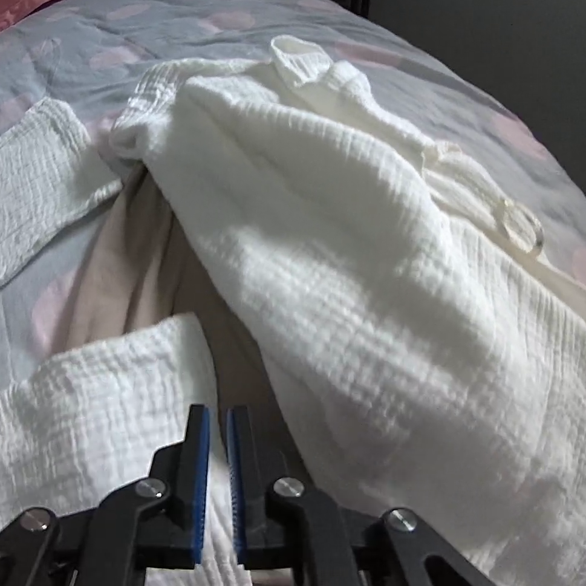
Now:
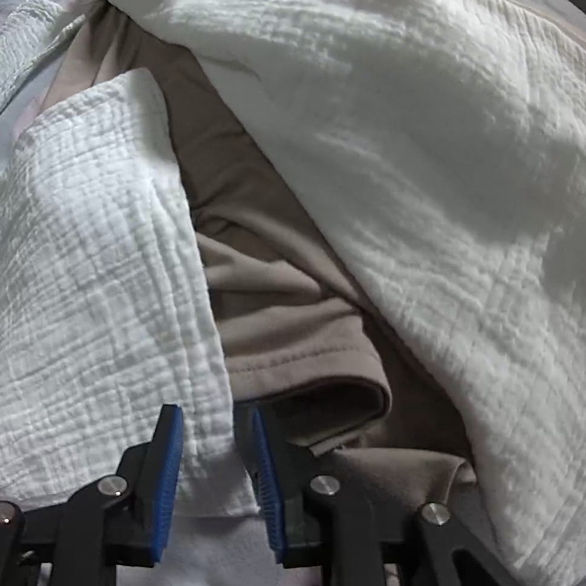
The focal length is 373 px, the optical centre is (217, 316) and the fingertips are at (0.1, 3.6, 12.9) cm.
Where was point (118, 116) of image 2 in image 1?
[170, 395]
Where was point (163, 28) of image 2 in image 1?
[228, 289]
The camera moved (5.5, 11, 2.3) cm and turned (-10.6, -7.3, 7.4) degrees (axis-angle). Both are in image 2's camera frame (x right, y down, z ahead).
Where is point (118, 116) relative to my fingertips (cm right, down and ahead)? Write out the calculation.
Match in image 1: (170, 395)
Lens distortion: too large to triangulate
Depth ≈ 16.9 cm
Right of the camera ≈ -5.2 cm
Down from the camera ≈ -10.4 cm
From the fingertips = (right, down, depth) - fingertips = (-5.2, -10.4, 16.9) - (0.1, 3.6, 12.9) = (-5.3, -14.0, 4.0) cm
Between the fingers? no
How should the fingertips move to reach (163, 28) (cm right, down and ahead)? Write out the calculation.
Match in image 1: (228, 289)
Lens distortion: too large to triangulate
Depth ≈ 15.6 cm
Right of the camera ≈ -2.9 cm
Down from the camera ≈ -15.7 cm
From the fingertips = (right, down, depth) - fingertips = (-2.9, -15.7, 15.6) - (0.1, 3.6, 12.9) = (-3.0, -19.3, 2.7) cm
Between the fingers? no
